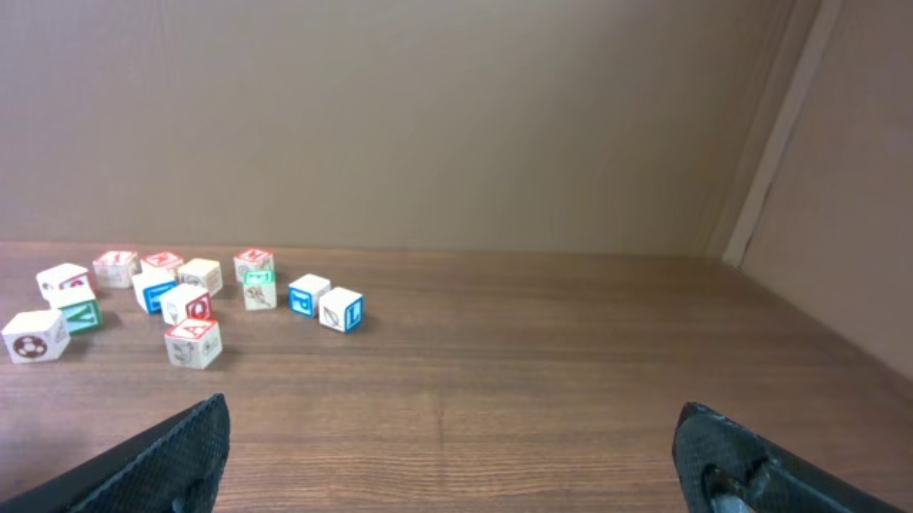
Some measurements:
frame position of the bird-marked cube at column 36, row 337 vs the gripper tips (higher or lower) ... higher
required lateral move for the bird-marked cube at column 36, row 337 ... left
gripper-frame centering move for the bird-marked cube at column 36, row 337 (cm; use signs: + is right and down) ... [-33.5, 14.1]
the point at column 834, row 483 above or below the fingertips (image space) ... below
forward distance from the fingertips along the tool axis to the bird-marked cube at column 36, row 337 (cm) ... 23.2
